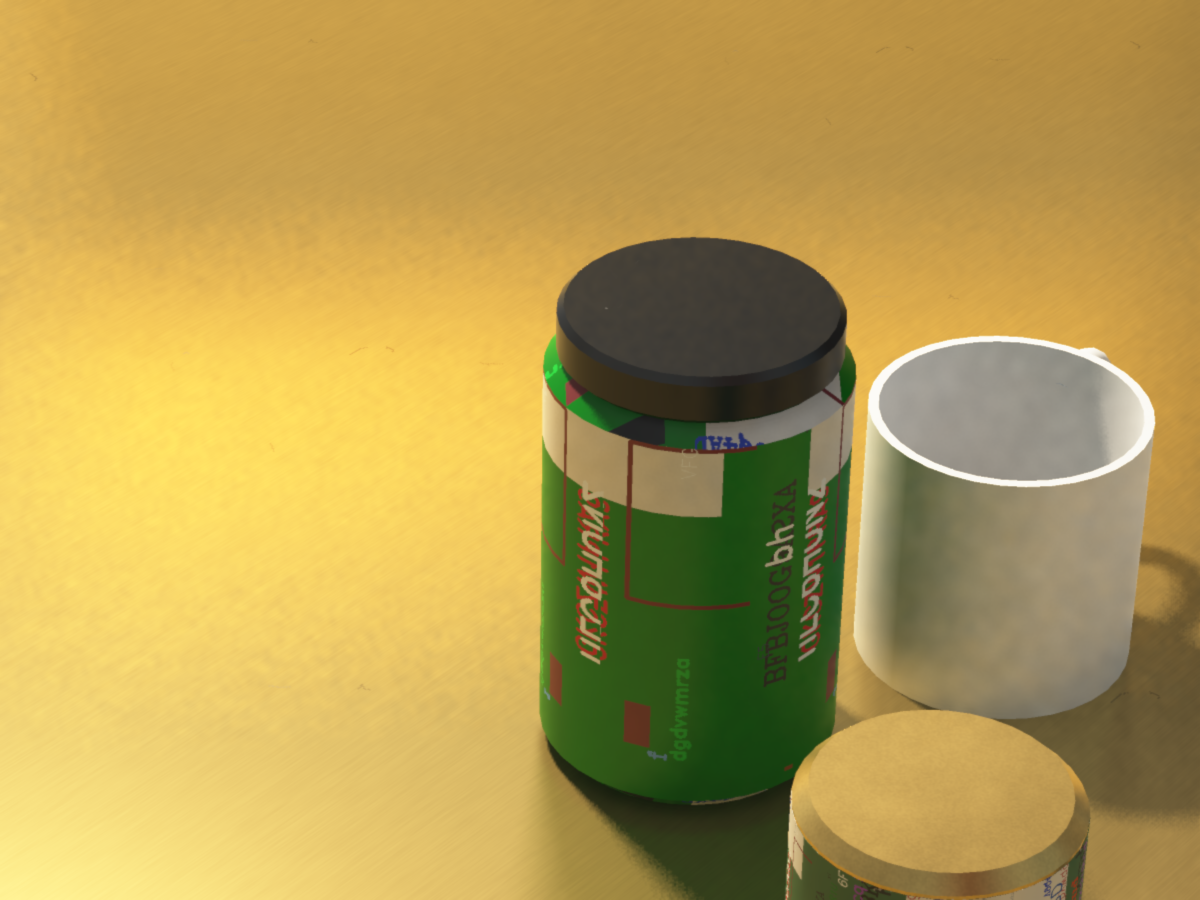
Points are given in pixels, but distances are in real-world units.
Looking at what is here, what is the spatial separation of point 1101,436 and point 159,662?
0.982 feet

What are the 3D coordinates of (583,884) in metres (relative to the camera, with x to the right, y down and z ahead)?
(-0.005, 0.124, 1.069)

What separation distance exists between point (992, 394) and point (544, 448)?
0.17 metres

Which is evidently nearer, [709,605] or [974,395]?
[709,605]

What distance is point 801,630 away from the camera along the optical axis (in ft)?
3.53

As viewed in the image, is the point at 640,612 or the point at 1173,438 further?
the point at 1173,438

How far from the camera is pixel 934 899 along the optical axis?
0.90 m

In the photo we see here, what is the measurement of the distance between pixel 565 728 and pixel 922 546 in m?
0.12

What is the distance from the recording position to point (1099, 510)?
110.7 cm

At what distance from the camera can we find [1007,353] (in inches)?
45.91

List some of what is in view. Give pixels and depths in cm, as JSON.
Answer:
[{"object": "mug", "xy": [995, 551], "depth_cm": 110.7}]

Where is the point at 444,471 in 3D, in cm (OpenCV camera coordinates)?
(-5.2, 0.7, 125.1)

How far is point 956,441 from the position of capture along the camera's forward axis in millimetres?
1182

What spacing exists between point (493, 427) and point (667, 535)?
0.24 metres

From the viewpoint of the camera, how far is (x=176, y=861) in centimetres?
107.4

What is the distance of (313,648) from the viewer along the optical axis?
1.16 m

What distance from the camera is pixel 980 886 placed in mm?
901

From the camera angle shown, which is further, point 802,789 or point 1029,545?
point 1029,545
